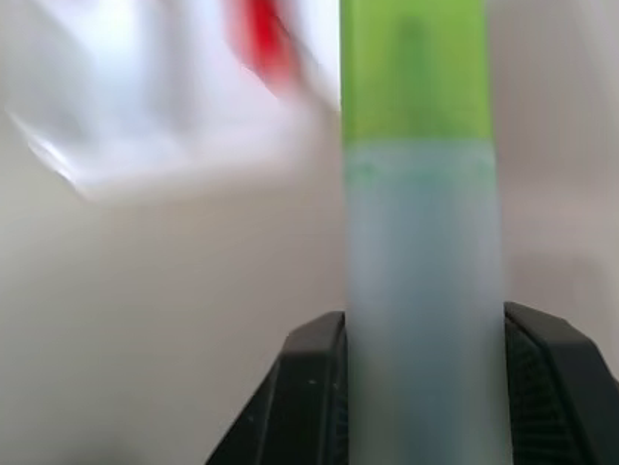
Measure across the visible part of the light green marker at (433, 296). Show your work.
Actual span ~ 2.3 cm
Edge pixels: (348, 298), (502, 296)
Apparent span = sqrt((502 - 348)**2 + (298 - 296)**2) = 154 px
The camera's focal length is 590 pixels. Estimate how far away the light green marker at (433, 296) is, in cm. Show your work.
Depth = focal length * actual span / apparent span = 590 * 2.3 / 154 = 8.8 cm
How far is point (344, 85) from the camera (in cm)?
9.6
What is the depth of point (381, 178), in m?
0.090
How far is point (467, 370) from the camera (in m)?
0.084
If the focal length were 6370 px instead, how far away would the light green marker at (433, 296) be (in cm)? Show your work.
Depth = focal length * actual span / apparent span = 6370 * 2.3 / 154 = 95.1 cm
